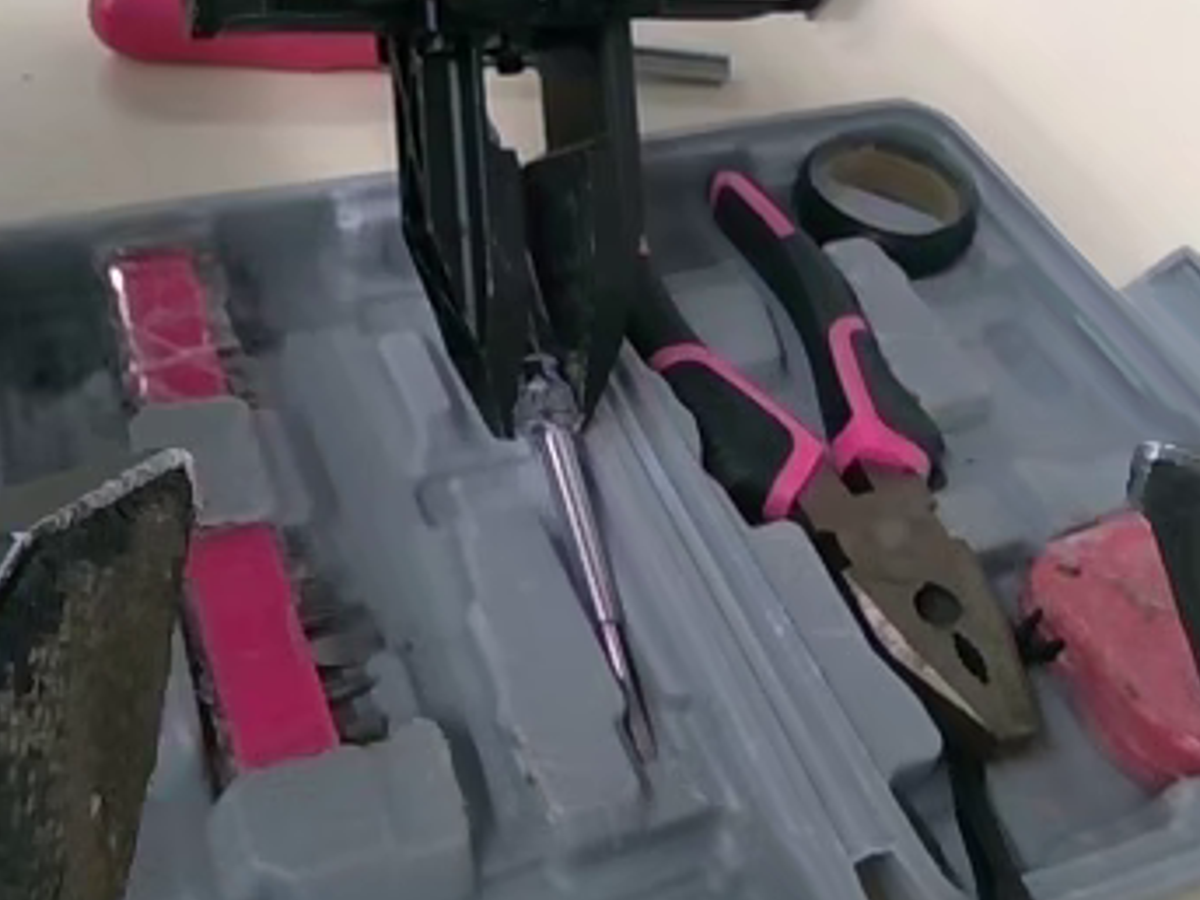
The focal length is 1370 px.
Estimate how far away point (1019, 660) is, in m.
0.24
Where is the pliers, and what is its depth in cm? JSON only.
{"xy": [858, 481], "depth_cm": 26.7}
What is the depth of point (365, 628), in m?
0.23
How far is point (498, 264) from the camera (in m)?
0.24
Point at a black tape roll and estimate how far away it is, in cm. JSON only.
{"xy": [897, 190], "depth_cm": 33.8}
